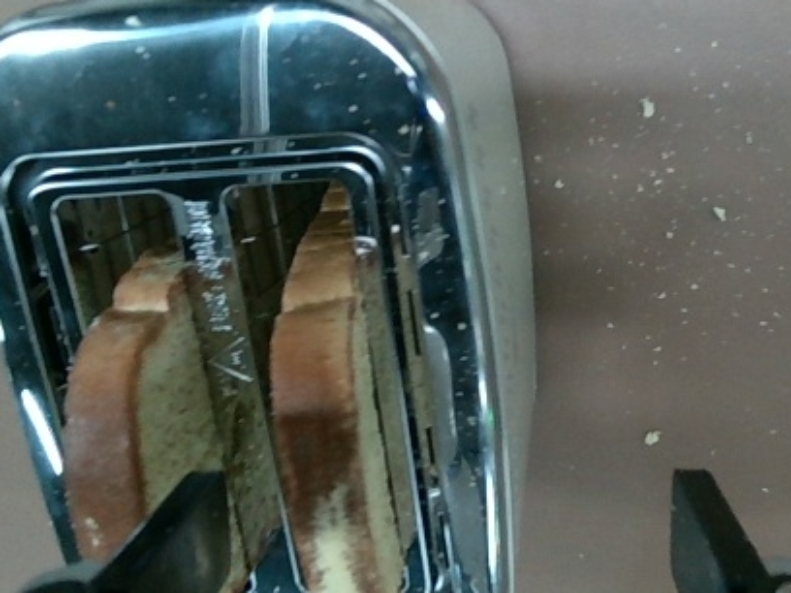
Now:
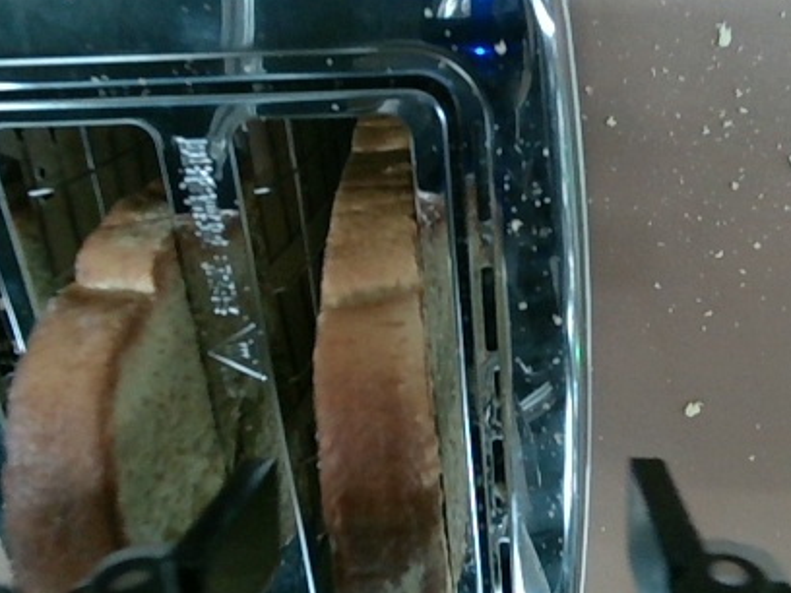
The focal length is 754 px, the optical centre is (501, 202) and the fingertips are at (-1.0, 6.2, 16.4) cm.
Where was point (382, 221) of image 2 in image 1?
[331, 256]
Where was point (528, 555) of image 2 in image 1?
[459, 522]
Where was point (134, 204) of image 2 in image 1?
[156, 253]
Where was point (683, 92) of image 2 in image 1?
[617, 156]
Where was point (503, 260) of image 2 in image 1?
[416, 281]
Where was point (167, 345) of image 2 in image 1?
[177, 351]
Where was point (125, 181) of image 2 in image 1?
[151, 239]
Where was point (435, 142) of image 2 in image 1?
[365, 198]
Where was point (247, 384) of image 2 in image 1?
[239, 389]
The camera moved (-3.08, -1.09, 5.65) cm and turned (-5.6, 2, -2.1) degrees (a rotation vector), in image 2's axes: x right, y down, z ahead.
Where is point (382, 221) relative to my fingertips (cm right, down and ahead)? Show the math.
In image 1: (331, 256)
Lens distortion: small
Corrected for the turn = (331, 256) rotated by (5.6, -2, 2.1) degrees = (303, 176)
Disparity in x = 303 - 382 = -79 px
Pixels from centre = 303 - 501 = -198 px
Depth = (focal length * move right - pixels from centre * move ahead) / disparity = (754 * (-3.08) - (-198) * 5.65) / (-79) = (-2322.32 - (-1118.7)) / (-79) = -1203.62 / (-79) = 15.2 cm
Right of the camera = (x - centre x) * depth / focal length = (382 - 501) * 15.2 / 754 = -2.4 cm
Down from the camera = (y - centre y) * depth / focal length = (221 - 202) * 15.2 / 754 = 0.4 cm
From the fingertips = (right, down, depth) - fingertips = (-2.4, 0.4, 15.2) - (-1.0, 6.2, 16.4) = (-1.4, -5.8, -1.2) cm
If I closed now, would that point be between the fingertips? no
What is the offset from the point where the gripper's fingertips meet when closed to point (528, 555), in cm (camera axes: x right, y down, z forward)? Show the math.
In image 1: (459, 522)
Lens distortion: small
Corrected for the turn = (459, 522) rotated by (5.6, -2, 2.1) degrees = (424, 437)
Disparity in y = 437 - 555 = -118 px
Pixels from centre = 437 - 202 = 235 px
Depth = (focal length * move down - pixels from centre * move ahead) / disparity = (754 * (-1.09) - 235 * 5.65) / (-118) = (-821.86 - 1327.75) / (-118) = -2149.61 / (-118) = 18.2 cm
Right of the camera = (x - centre x) * depth / focal length = (528 - 501) * 18.2 / 754 = 0.7 cm
Down from the camera = (y - centre y) * depth / focal length = (555 - 202) * 18.2 / 754 = 8.5 cm
From the fingertips = (right, down, depth) - fingertips = (0.7, 8.5, 18.2) - (-1.0, 6.2, 16.4) = (1.7, 2.3, 1.8) cm
If I closed now, would that point be between the fingertips? no
